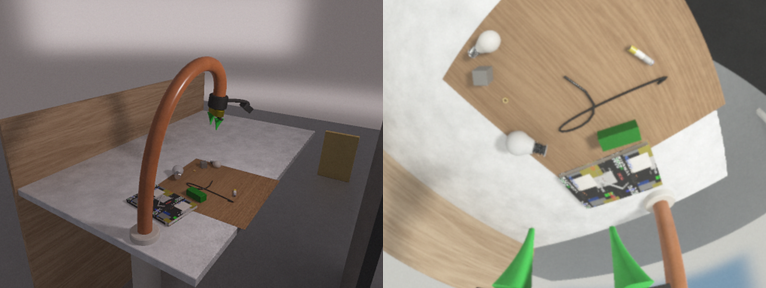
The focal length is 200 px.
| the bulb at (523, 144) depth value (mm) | 338 |
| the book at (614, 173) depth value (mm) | 412 |
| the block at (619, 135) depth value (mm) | 333 |
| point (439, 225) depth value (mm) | 487 |
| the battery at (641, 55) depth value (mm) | 260 |
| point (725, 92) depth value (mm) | 1173 |
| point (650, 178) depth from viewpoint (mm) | 422 |
